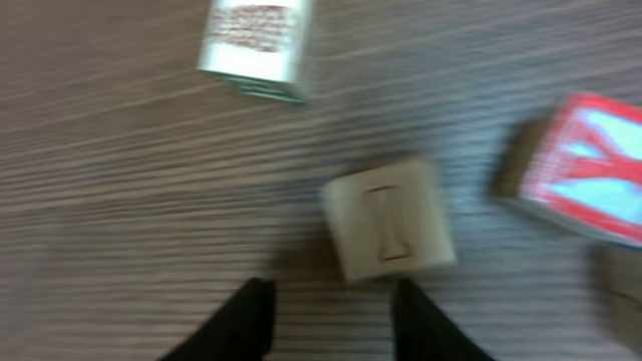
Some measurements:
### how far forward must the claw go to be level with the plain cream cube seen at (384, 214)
0.3 inches

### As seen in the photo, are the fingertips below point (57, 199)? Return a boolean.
True

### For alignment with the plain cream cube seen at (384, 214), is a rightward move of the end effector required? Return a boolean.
True

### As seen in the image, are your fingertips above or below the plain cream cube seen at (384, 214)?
Below

